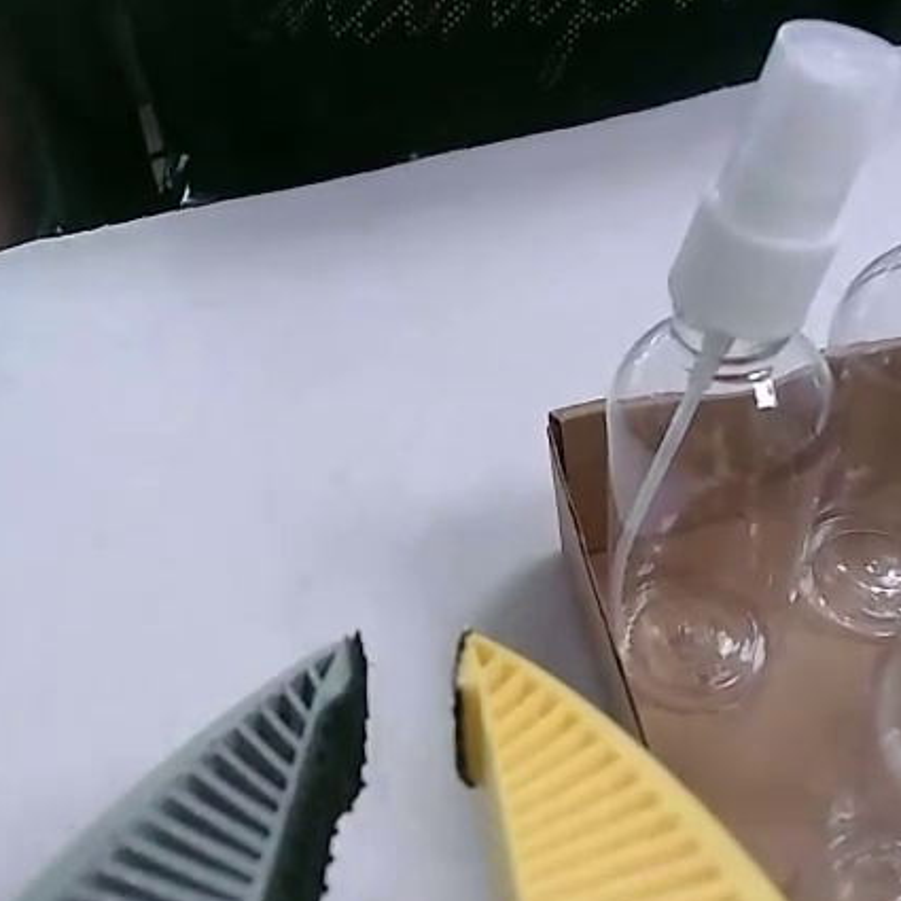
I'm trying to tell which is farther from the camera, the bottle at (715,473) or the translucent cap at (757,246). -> the bottle
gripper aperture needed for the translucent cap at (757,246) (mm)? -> roughly 18 millimeters
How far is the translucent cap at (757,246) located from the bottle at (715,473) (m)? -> roughly 0.041 meters
